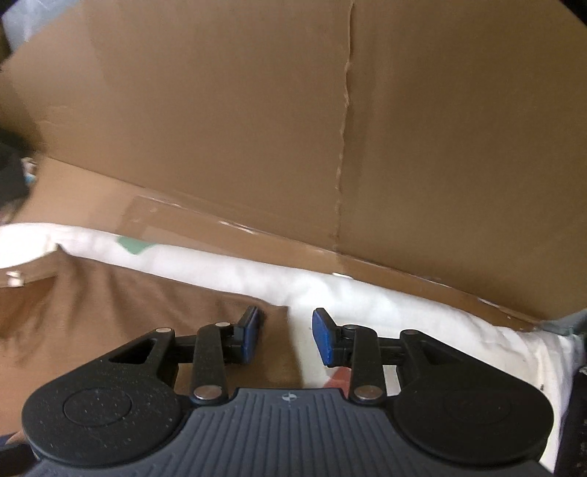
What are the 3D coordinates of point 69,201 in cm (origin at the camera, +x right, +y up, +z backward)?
(-28.6, 6.2, -25.3)

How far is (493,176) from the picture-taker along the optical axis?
9.1 cm

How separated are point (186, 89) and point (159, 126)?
0.168 feet

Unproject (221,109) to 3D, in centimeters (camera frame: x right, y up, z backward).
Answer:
(-4.2, 7.9, -13.3)

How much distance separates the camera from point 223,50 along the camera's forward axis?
100 mm

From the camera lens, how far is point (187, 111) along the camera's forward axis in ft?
0.472

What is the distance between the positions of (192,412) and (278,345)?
116 millimetres

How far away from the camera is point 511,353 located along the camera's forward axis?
14.0cm

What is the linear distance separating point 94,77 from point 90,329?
0.667ft

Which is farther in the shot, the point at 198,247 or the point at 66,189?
the point at 66,189

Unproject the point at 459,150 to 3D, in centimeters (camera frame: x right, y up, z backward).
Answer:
(6.7, 4.1, -9.1)

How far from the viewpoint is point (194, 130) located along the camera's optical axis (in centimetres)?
15.6

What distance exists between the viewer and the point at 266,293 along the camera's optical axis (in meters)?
0.182

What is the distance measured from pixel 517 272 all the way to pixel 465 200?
76 mm

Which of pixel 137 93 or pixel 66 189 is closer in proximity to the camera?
pixel 137 93

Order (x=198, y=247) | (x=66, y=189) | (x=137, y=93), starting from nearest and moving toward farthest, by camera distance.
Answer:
(x=137, y=93)
(x=198, y=247)
(x=66, y=189)

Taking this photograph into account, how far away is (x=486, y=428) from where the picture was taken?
38mm

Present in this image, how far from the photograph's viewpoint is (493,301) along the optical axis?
0.171 m

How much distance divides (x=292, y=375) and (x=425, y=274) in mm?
116

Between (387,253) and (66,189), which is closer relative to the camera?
(387,253)

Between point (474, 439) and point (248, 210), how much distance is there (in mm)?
201

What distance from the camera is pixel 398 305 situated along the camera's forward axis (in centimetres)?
17.2

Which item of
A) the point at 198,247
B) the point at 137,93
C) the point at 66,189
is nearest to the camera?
the point at 137,93
